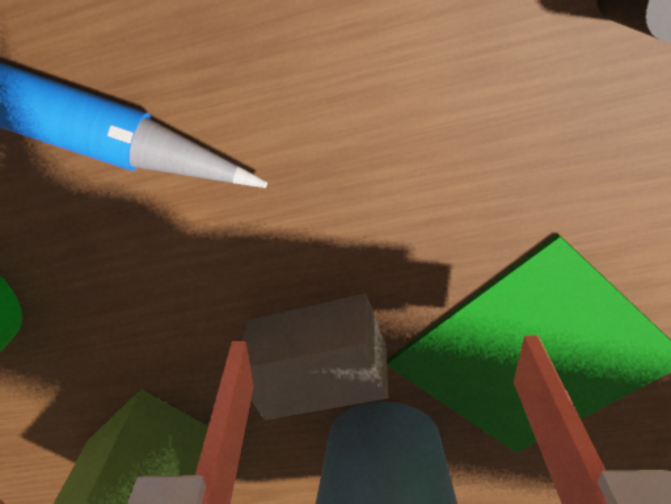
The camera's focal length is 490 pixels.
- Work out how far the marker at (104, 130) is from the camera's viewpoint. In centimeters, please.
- Somewhere near 13.6 cm.
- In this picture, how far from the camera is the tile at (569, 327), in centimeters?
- Approximately 18.4 cm.
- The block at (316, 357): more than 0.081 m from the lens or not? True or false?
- True.
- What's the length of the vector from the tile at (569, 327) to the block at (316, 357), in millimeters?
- It's about 97 mm.
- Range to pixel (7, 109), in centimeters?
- Pixel (7, 109) sits about 13.4 cm away.
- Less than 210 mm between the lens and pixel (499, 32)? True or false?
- True.
